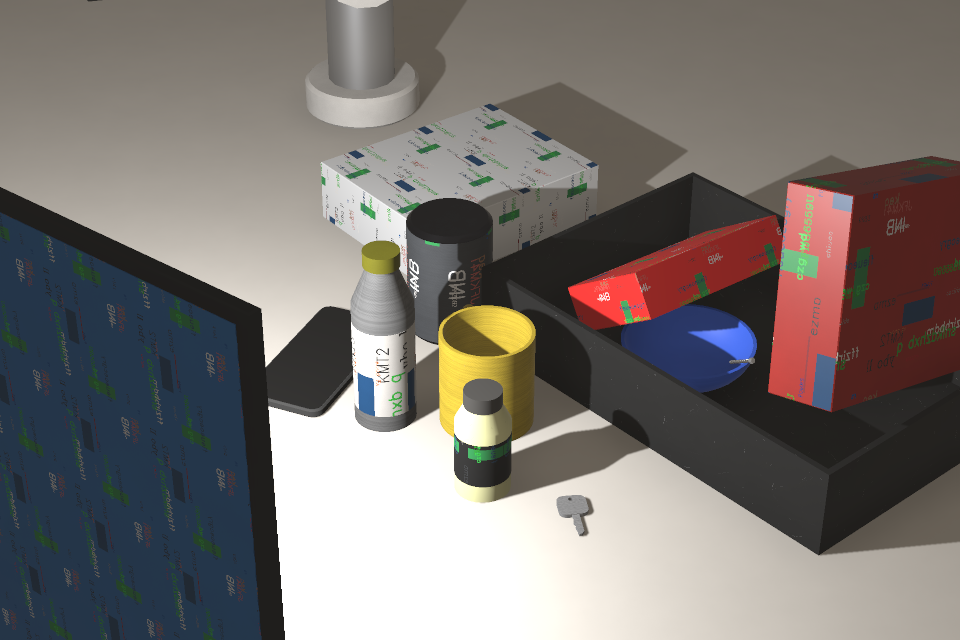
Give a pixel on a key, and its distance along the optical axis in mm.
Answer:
(573, 509), 1413 mm

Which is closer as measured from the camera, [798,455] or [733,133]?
[798,455]

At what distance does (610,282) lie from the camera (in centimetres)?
153.2

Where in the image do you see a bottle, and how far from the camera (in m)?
(383, 342), 1.454 m

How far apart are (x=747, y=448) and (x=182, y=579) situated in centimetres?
55.7

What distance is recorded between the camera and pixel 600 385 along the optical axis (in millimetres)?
1505

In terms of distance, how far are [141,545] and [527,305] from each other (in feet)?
2.034

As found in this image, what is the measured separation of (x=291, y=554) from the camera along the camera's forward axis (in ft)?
4.505

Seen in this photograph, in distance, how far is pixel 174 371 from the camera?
88.5 centimetres

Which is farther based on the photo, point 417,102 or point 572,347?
point 417,102

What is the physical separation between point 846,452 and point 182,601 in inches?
26.51

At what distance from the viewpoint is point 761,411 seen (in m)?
1.522

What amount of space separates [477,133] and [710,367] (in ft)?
1.262

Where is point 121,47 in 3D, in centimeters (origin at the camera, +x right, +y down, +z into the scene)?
(-41.0, -31.2, 212.2)

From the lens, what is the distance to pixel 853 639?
1298mm

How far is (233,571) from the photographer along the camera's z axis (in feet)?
3.050

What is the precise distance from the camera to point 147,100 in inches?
79.03

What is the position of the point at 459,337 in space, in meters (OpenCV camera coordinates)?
(-0.017, 0.014, 1.510)

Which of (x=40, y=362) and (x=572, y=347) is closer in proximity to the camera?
(x=40, y=362)
